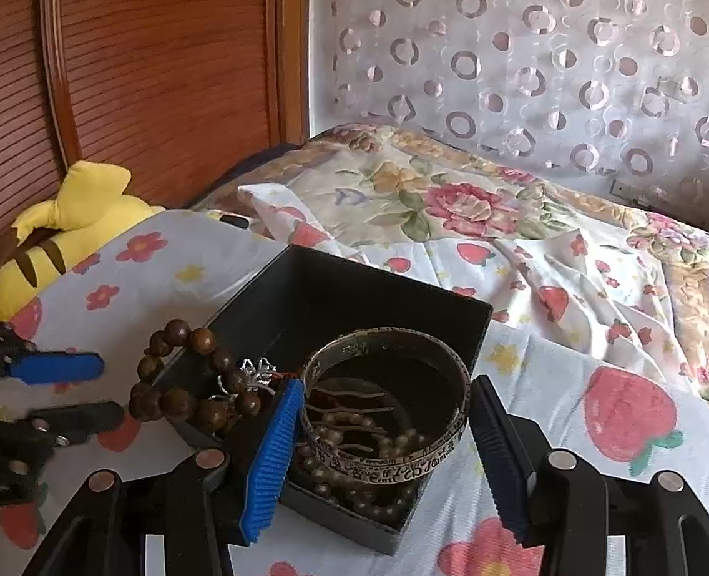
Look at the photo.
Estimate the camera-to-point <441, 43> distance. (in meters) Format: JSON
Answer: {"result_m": 1.583}
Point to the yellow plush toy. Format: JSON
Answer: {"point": [57, 231]}
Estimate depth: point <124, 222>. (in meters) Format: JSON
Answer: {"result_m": 0.582}
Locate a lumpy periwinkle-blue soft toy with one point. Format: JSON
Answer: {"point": null}
